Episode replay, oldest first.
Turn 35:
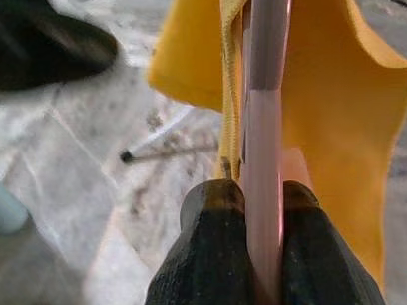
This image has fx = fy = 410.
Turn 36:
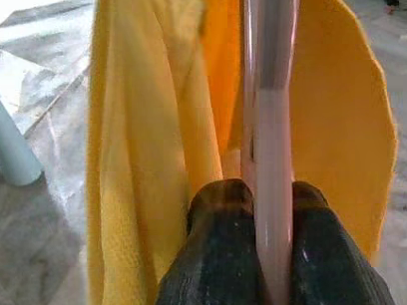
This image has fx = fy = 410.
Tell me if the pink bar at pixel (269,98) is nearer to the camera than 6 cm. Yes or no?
no

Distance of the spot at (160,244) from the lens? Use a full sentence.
The camera's distance to the spot at (160,244) comes out to 8.6 cm.

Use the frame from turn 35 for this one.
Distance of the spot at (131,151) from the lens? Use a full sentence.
The spot at (131,151) is at a depth of 106.5 cm.

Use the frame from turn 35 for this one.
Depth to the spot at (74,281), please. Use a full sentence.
The depth of the spot at (74,281) is 85.9 cm.

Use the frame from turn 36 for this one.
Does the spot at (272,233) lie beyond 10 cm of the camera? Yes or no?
no

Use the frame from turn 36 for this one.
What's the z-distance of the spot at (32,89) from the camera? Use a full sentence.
Relative to the camera, the spot at (32,89) sits at a depth of 119.7 cm.

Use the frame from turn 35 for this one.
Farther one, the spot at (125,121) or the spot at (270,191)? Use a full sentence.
Checking the spot at (125,121) against the spot at (270,191), the farther from the camera turns out to be the spot at (125,121).

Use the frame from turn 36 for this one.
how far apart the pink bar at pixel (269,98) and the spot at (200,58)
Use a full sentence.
The distance of the pink bar at pixel (269,98) from the spot at (200,58) is about 5.5 cm.

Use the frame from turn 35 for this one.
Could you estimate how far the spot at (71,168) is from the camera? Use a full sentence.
The depth at the spot at (71,168) is 106.5 cm.

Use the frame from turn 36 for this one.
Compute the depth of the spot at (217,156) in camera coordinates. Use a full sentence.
Measured from the camera, the spot at (217,156) is 11.4 cm away.

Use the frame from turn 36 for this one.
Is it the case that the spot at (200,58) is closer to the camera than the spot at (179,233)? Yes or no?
no

